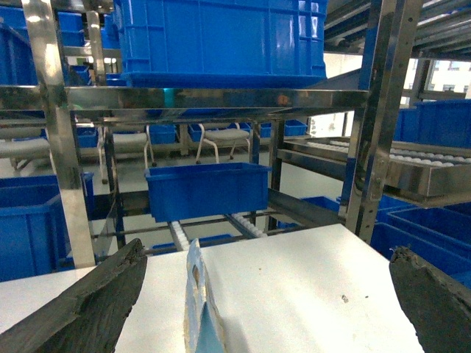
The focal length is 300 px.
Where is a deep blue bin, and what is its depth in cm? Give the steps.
Location: (179, 198)
Edges: (149, 195), (267, 187)
Size in the image = sqrt((267 - 149)**2 + (195 - 187)**2) = 118 px
Real size ~ 45.0 cm
Distance from the camera = focal length * real size / size in the image = 300 * 45.0 / 118 = 114.4 cm
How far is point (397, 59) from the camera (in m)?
0.698
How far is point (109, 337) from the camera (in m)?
0.081
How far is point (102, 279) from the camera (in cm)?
7.7
